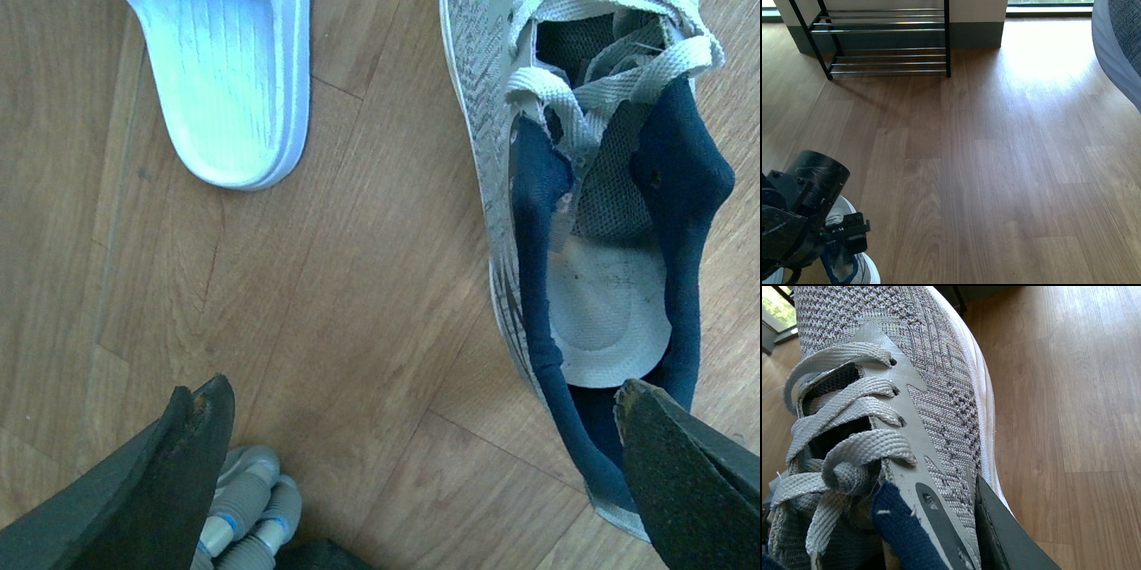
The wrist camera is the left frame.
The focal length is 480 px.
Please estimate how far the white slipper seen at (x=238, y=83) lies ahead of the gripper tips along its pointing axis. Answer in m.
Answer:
0.189
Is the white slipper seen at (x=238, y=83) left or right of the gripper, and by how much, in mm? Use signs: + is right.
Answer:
-82
